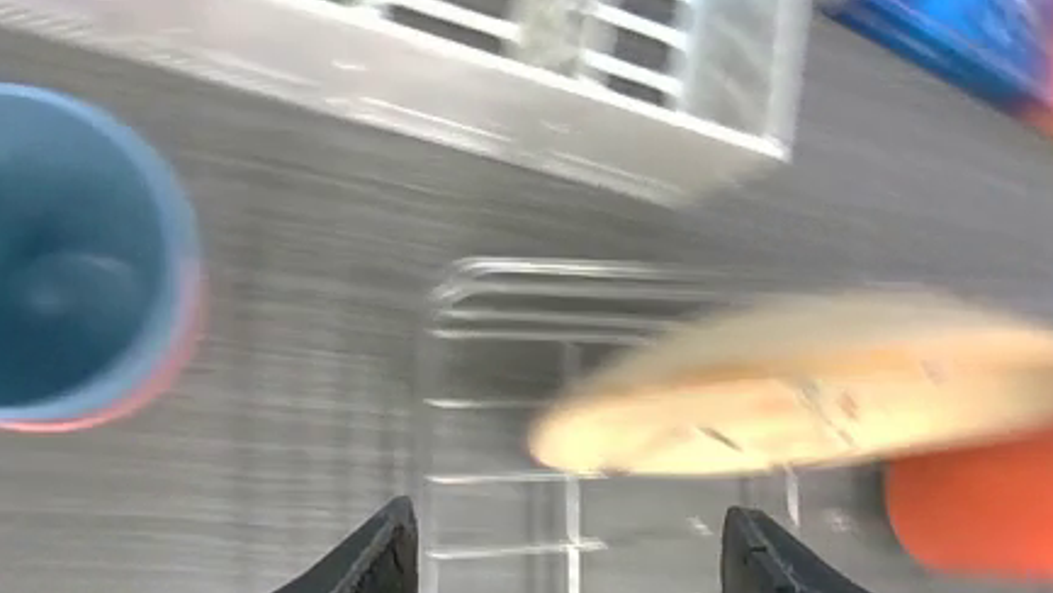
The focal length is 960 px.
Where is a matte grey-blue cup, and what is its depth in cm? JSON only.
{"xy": [10, 275], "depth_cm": 31.9}
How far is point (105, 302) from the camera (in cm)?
33.7
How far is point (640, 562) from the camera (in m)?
0.44
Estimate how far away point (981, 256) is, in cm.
52.2
